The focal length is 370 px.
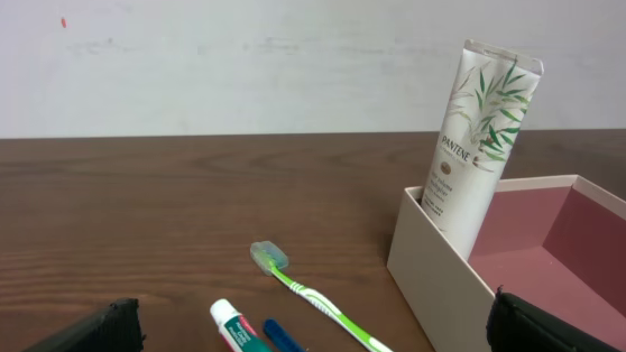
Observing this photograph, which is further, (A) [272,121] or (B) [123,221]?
(A) [272,121]

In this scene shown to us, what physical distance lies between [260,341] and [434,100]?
1.746ft

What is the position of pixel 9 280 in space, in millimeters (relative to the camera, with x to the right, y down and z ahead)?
(-267, 92, 311)

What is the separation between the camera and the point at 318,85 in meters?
0.60

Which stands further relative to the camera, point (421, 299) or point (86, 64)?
point (86, 64)

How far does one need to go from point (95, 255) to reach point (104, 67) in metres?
0.31

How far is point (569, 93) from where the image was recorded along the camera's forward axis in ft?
2.28

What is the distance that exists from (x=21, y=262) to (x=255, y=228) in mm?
220

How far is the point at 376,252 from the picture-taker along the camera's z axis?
375 mm

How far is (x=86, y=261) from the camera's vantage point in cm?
33.7

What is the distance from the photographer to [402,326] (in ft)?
0.97

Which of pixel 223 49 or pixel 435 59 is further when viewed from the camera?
pixel 435 59

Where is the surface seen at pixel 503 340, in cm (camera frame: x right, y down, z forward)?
(4.6, 4.0, 8.7)

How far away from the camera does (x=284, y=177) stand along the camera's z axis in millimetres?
500

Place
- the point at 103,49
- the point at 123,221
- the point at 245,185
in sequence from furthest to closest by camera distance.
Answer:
the point at 103,49 > the point at 245,185 > the point at 123,221

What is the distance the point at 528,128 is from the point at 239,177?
1.909ft

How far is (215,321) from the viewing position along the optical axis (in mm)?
274

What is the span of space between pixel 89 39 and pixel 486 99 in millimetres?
522

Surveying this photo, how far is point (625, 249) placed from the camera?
0.31m

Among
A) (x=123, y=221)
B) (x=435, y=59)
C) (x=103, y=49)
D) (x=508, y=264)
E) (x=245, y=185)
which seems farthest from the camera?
(x=435, y=59)

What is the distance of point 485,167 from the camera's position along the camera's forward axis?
0.24 metres

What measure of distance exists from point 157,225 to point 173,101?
25.1 cm

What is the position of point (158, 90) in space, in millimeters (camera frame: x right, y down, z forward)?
(-236, -131, 556)
